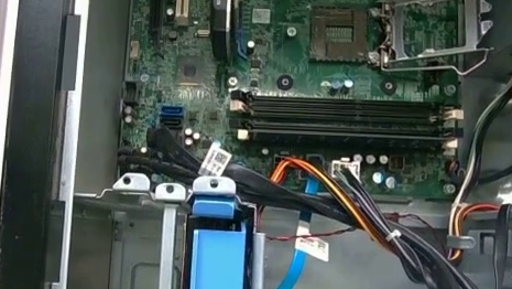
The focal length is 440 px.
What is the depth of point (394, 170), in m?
0.305
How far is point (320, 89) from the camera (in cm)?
32.1
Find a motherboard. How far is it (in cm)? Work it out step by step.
Position in the image: (281, 39)
Edges: (129, 38), (459, 64)
Size in pixels = √((459 − 129)² + (64 − 38)²) = 331 px
Real size ≈ 23.6 cm
Distance = focal length × real size ÷ size in pixels = 440 × 23.6 ÷ 331 = 31.4 cm
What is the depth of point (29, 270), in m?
0.164
